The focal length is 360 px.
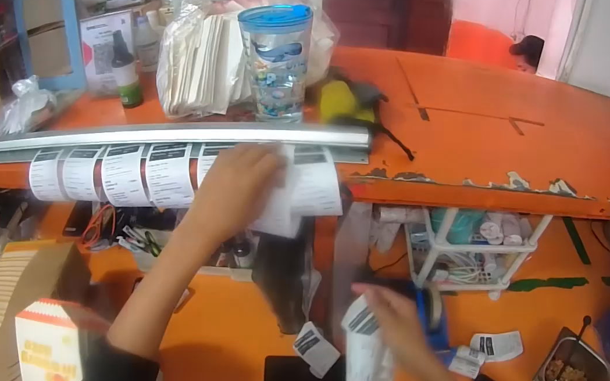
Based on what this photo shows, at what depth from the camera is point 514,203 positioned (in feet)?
1.279

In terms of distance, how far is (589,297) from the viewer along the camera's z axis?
66.3 centimetres

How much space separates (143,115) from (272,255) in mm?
309

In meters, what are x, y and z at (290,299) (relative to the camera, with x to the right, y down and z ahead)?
(-0.024, 0.181, 0.577)

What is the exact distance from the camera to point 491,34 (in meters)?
2.053

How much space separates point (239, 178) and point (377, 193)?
15.5 centimetres

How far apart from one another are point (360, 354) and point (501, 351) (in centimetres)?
44.8

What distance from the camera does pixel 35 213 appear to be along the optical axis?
86.8cm

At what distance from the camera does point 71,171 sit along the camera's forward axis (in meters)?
0.410

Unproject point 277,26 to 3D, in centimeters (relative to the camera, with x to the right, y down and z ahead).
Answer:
(-3.0, -18.6, 37.2)

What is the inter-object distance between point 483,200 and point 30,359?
0.596m

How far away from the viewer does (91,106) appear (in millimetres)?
529

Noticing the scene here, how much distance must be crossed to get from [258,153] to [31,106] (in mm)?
399

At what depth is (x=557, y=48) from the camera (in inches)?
27.08

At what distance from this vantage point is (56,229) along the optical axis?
0.824 meters

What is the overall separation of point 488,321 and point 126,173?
74.2cm

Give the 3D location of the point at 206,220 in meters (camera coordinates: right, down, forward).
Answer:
(-0.094, 0.028, 0.332)

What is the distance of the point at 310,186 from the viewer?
0.390m
